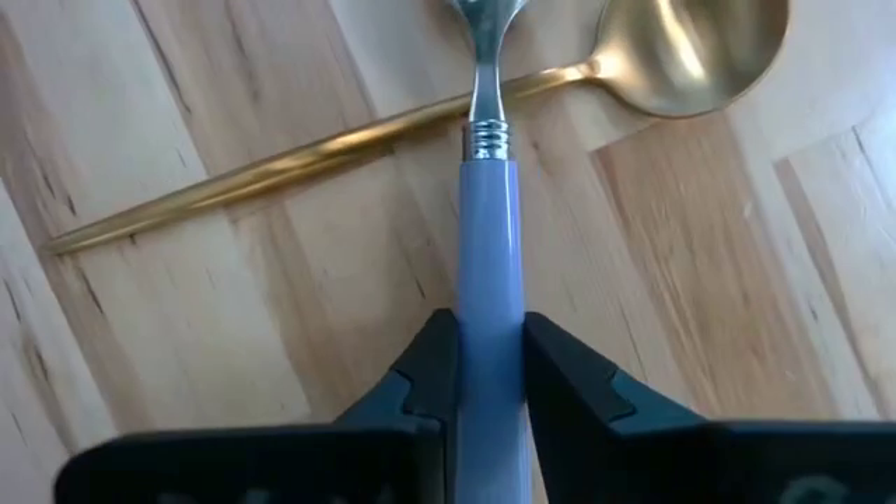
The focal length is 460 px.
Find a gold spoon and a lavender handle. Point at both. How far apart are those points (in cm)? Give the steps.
Gold spoon: pixel (686, 51), depth ≈ 10.2 cm
Lavender handle: pixel (493, 448), depth ≈ 8.6 cm
Difference in the image plane ≈ 9.5 cm
Depth difference = 10.2 - 8.6 = 1.6 cm
Total distance = √(difference in the image plane² + depth difference²) = √(9.5² + 1.6²) = 9.6 cm
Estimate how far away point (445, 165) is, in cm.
10.9
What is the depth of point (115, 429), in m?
0.106
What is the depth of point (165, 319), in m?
0.106
